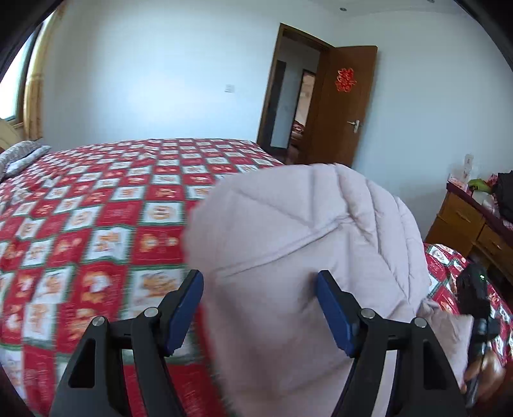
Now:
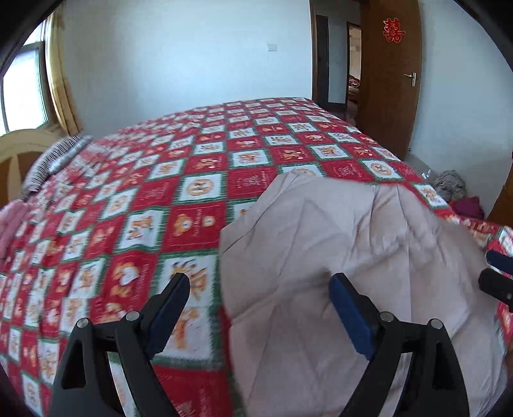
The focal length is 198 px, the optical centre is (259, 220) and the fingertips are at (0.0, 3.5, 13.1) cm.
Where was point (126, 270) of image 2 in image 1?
[97, 279]
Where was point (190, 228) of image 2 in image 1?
[156, 246]
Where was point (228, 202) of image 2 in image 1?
[188, 227]
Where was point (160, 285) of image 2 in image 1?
[132, 292]
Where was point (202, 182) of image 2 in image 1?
[163, 208]
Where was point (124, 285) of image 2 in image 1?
[95, 293]
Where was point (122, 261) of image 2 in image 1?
[92, 270]
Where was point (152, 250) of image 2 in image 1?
[121, 262]
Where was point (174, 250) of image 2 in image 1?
[142, 264]
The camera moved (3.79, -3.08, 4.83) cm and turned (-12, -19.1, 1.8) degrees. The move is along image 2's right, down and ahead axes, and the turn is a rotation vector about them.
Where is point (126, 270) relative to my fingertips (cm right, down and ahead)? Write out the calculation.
In image 1: (97, 279)
Lens distortion: too large to triangulate
Depth ≈ 21.5 cm
Right of the camera ≈ -17.7 cm
Down from the camera ≈ 6.7 cm
From the fingertips = (right, down, depth) - fingertips = (-17.7, 6.7, 21.5) - (0.0, 3.5, 13.1) = (-17.7, 3.2, 8.4) cm
If I closed now, would that point be between the fingertips? no
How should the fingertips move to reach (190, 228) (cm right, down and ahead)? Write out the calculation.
In image 1: (156, 246)
Lens distortion: too large to triangulate
Depth ≈ 27.0 cm
Right of the camera ≈ -9.8 cm
Down from the camera ≈ 1.2 cm
From the fingertips = (right, down, depth) - fingertips = (-9.8, 1.2, 27.0) - (0.0, 3.5, 13.1) = (-9.8, -2.3, 13.9) cm
If I closed now, would that point be between the fingertips? no
